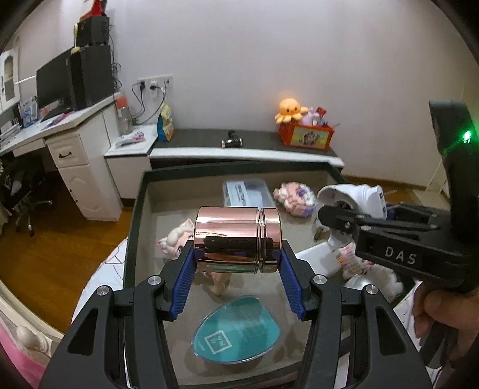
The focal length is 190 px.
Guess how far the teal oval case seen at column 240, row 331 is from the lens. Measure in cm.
11.2 centimeters
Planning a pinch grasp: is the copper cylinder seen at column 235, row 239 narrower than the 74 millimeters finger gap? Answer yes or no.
yes
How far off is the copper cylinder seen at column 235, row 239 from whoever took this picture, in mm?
99 millimeters
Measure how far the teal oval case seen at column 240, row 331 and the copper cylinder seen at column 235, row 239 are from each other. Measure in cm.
8.0 centimeters
